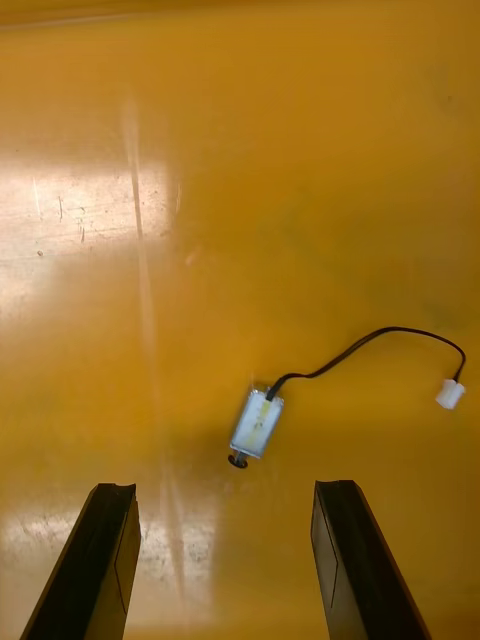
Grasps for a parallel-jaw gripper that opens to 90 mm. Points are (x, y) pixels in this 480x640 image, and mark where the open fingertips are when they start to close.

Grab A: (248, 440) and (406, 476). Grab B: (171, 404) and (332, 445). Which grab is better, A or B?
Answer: B

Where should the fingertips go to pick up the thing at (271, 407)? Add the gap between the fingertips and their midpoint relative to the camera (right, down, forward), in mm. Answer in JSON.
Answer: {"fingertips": [[207, 396], [302, 432]], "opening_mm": 34, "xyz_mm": [8, 35, 132]}

